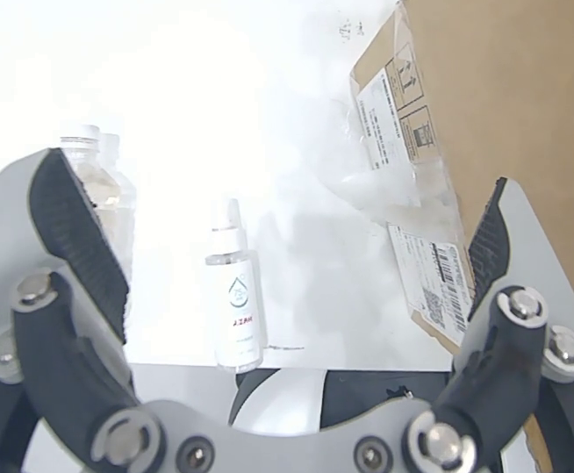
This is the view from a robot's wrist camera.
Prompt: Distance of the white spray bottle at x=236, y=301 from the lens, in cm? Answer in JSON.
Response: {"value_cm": 35.1}

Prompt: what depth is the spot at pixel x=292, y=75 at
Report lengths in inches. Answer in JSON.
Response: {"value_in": 14.6}

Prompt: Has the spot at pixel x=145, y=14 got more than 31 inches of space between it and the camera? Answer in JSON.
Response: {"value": false}

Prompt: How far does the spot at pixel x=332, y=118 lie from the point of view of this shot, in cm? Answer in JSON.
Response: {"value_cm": 37.8}

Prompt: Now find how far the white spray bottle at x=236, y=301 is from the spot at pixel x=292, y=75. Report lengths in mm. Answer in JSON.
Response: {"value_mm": 206}

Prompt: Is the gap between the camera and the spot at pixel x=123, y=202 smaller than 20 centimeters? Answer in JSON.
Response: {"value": false}

